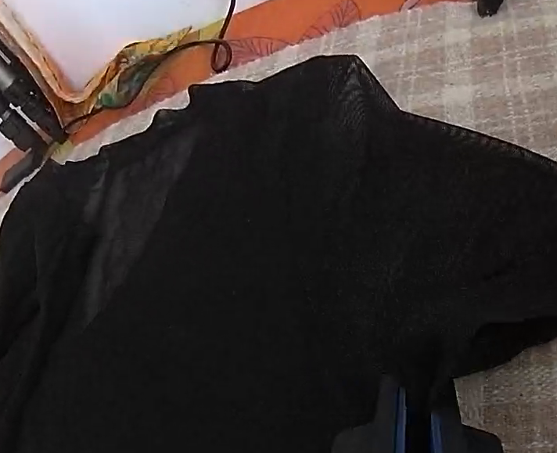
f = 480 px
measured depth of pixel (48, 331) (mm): 240
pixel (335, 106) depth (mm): 191
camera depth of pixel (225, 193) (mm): 213
